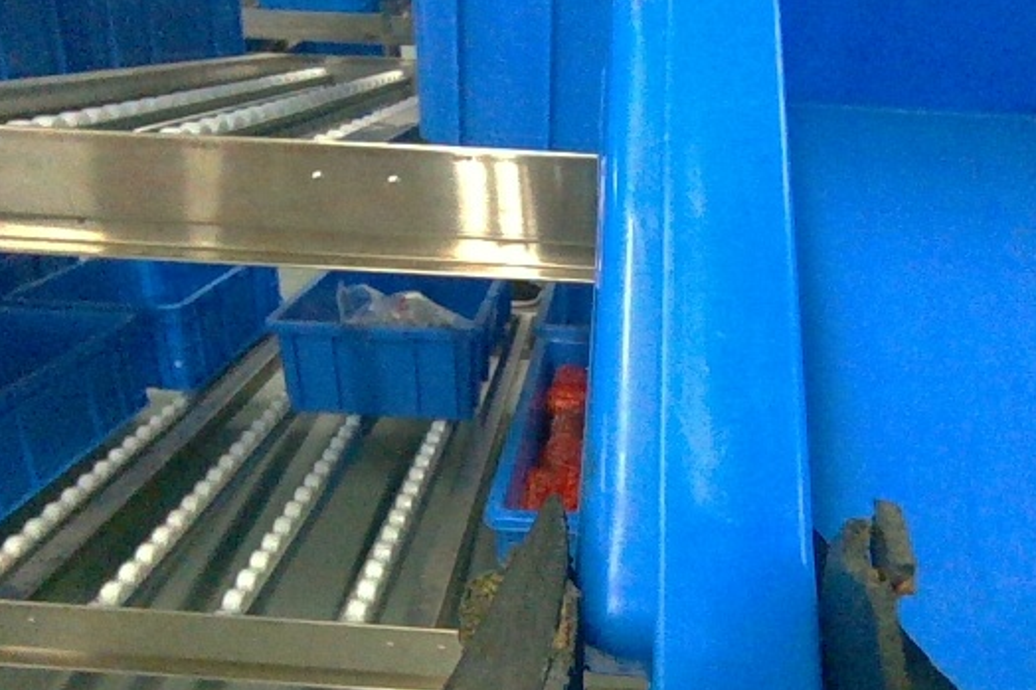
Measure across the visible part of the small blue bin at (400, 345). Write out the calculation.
Physical size: about 36.3 cm
Opposite edges: (280, 339), (491, 351)
Size in the image = sqrt((491 - 280)^2 + (351 - 339)^2) = 211 px
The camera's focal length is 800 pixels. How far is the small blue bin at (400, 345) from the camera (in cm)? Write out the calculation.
Distance = focal length * physical size / size in the image = 800 * 36.3 / 211 = 137.6 cm
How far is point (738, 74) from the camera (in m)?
0.099
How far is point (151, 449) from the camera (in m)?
1.378
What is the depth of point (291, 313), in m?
1.429
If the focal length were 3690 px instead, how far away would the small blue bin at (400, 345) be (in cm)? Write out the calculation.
Distance = focal length * physical size / size in the image = 3690 * 36.3 / 211 = 634.8 cm
